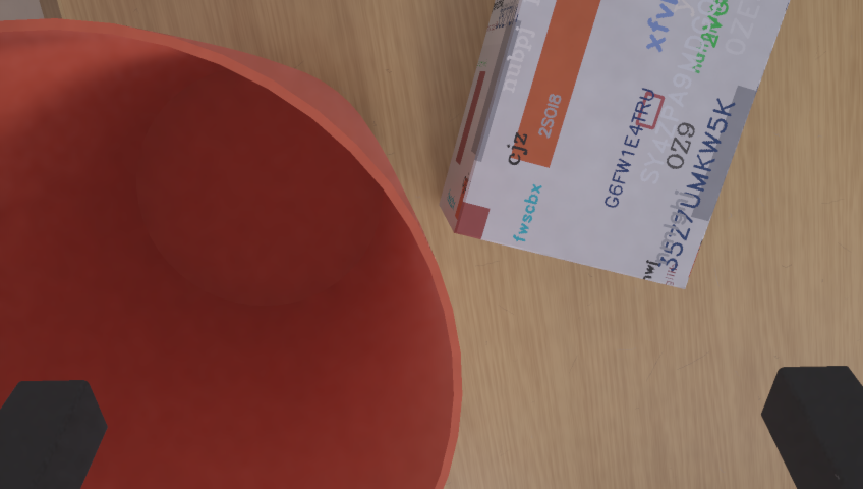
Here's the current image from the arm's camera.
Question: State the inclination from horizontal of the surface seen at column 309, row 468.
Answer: 88°

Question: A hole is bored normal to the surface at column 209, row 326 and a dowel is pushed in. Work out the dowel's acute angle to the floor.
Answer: 3°

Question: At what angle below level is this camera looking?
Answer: 75°

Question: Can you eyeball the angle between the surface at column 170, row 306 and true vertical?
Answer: 2°

